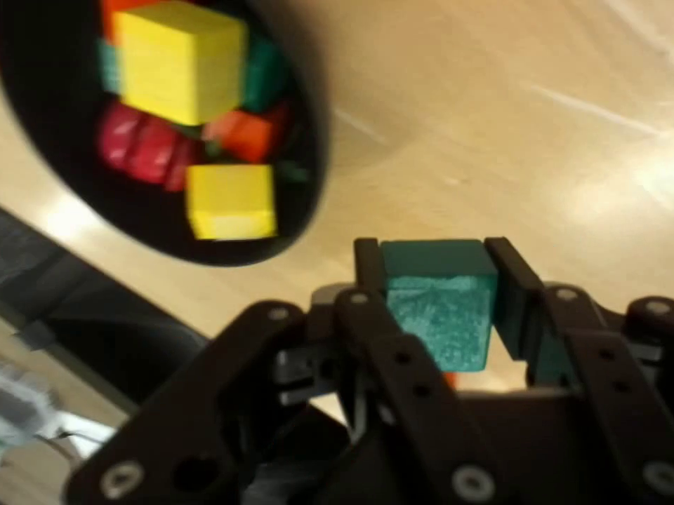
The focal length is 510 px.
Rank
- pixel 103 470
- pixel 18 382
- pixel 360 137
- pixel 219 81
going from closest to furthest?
pixel 103 470 < pixel 219 81 < pixel 360 137 < pixel 18 382

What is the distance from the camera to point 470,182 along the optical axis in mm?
282

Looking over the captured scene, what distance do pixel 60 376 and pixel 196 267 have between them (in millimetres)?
771

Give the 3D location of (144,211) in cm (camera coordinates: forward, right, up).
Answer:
(30.2, -11.1, 2.4)

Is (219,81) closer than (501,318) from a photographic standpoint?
No

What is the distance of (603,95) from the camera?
0.23 m

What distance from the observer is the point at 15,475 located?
4.377 ft

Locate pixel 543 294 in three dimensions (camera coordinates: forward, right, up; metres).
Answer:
(0.128, 0.052, -0.010)

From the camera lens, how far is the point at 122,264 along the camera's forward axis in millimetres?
431

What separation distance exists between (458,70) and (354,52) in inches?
2.07

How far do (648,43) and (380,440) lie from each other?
0.706 feet

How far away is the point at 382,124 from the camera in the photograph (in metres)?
0.28

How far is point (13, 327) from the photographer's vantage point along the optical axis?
94.6cm

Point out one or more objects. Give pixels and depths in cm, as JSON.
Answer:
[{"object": "green cube", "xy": [440, 308], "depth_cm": 14.9}, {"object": "yellow blocks", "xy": [183, 64], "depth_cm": 21.1}]

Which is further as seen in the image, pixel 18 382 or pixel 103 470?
pixel 18 382

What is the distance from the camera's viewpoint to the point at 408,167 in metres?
0.29

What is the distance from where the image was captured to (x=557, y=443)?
0.08 meters

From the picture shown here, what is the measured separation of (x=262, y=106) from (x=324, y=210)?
8.6 centimetres
